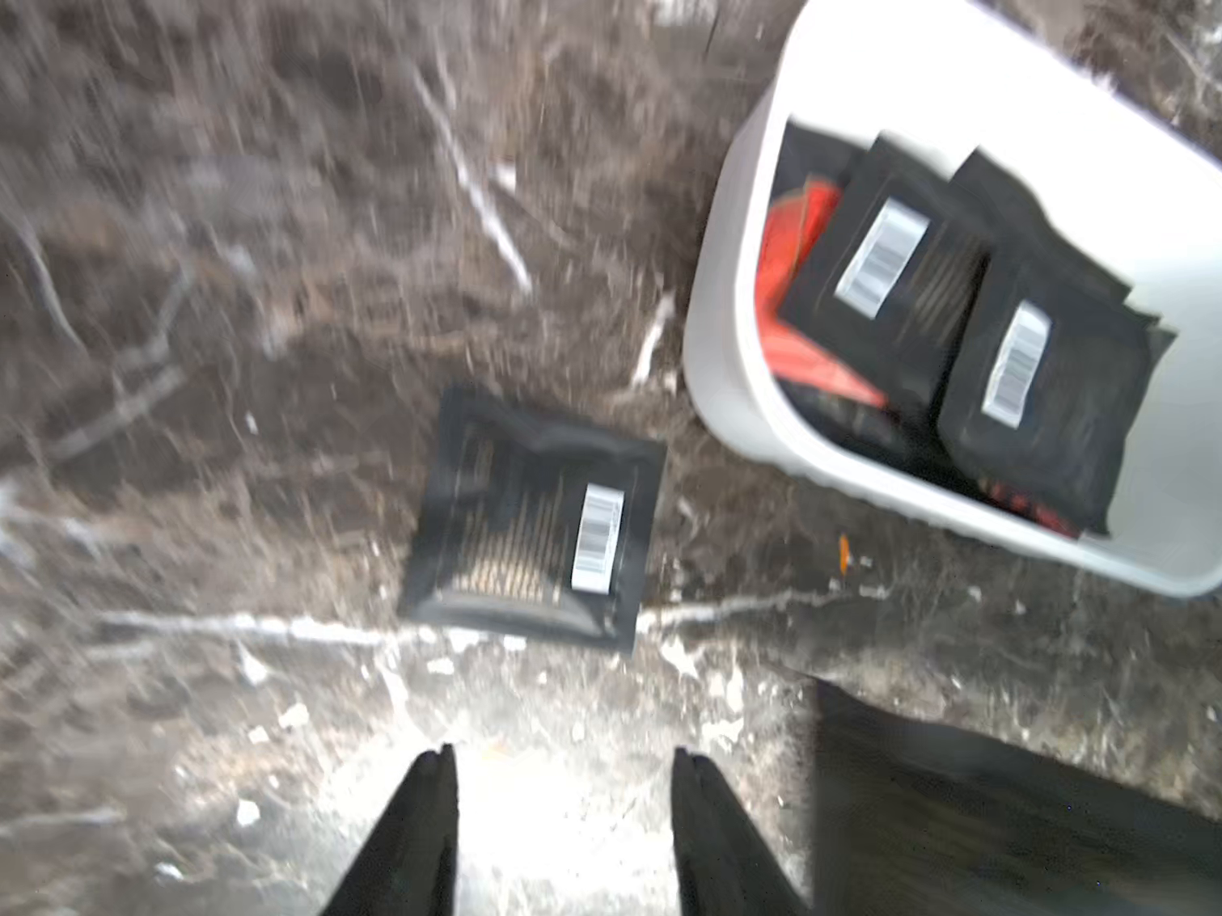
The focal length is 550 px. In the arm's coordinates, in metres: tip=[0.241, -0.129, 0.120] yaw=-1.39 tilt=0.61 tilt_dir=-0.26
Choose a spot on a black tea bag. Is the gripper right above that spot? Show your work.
Black tea bag: at (540, 490)
Where the gripper would land: (495, 642)
Gap right in the image ≈ 0.017 m
Gap up in the image ≈ 0.052 m
Image right, in the arm's axes = (cos(yaw), sin(yaw)) = (cos(-1.39), sin(-1.39)) = (0.180, -0.984)
Image up, in the arm's axes = (-sin(yaw), cos(yaw)) = (0.984, 0.180)
Move = gap right * image right + gap up * image up = 0.017 * (0.180, -0.984) + 0.052 * (0.984, 0.180) = (0.054, -0.007) m
New position = tip + move = (0.241, -0.129) + (0.054, -0.007) = (0.295, -0.136) m
Length of the move = sqrt(0.054^2 + (-0.007)^2) = 0.054 m
Lined up (within 0.02 m)? 0.054 >= 0.02, so no
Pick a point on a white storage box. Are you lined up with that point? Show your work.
White storage box: at (928, 72)
Where the gripper would land: (495, 642)
Gap right in the image ≈ 0.170 m
Gap up in the image ≈ 0.211 m
Image right, in the arm's axes = (cos(yaw), sin(yaw)) = (cos(-1.39), sin(-1.39)) = (0.180, -0.984)
Image up, in the arm's axes = (-sin(yaw), cos(yaw)) = (0.984, 0.180)
Move = gap right * image right + gap up * image up = 0.170 * (0.180, -0.984) + 0.211 * (0.984, 0.180) = (0.238, -0.129) m
New position = tip + move = (0.241, -0.129) + (0.238, -0.129) = (0.479, -0.258) m
Length of the move = sqrt(0.238^2 + (-0.129)^2) = 0.271 m
Lined up (within 0.02 m)? 0.271 >= 0.02, so no
